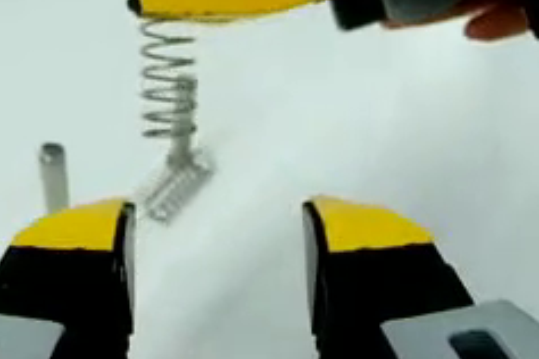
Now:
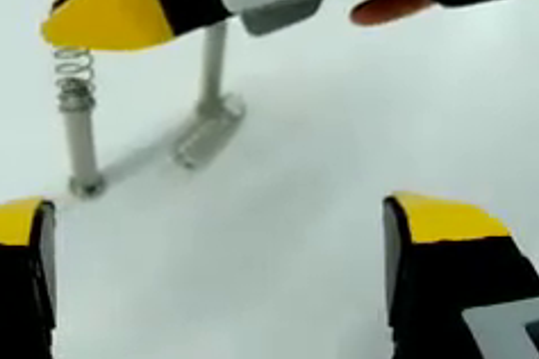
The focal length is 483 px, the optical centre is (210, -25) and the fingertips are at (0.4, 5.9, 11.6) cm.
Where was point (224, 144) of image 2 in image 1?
[195, 197]
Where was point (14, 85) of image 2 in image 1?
out of view
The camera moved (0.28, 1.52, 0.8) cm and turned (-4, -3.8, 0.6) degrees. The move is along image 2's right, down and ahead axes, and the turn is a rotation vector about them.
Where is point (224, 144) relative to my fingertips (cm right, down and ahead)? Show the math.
In image 1: (195, 197)
Lens distortion: too large to triangulate
Estimated depth: about 23.9 cm
Right of the camera: about 0.7 cm
Down from the camera: about 8.8 cm
From the fingertips = (right, down, depth) - fingertips = (0.7, 8.8, 23.9) - (0.4, 5.9, 11.6) = (0.3, 2.9, 12.3) cm
Would the fingertips close on that exact spot? no
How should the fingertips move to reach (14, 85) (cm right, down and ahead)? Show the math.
In image 1: out of view, so can't triangulate
Estimated depth: about 27.0 cm
Right of the camera: about -11.9 cm
Down from the camera: about 6.7 cm
From the fingertips = (right, down, depth) - fingertips = (-11.9, 6.7, 27.0) - (0.4, 5.9, 11.6) = (-12.3, 0.8, 15.4) cm
Would the fingertips close on that exact spot? no
